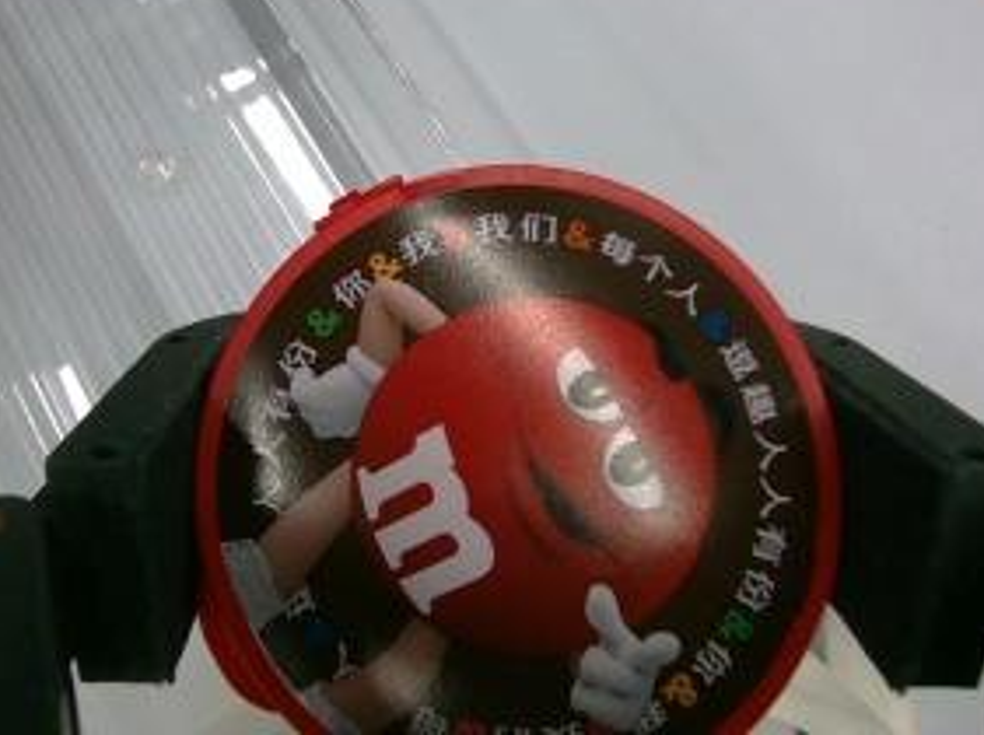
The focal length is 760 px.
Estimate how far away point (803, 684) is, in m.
0.236
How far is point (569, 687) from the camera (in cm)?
7.2
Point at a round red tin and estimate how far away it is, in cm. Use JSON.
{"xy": [516, 456], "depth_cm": 7.3}
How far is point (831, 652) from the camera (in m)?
0.247
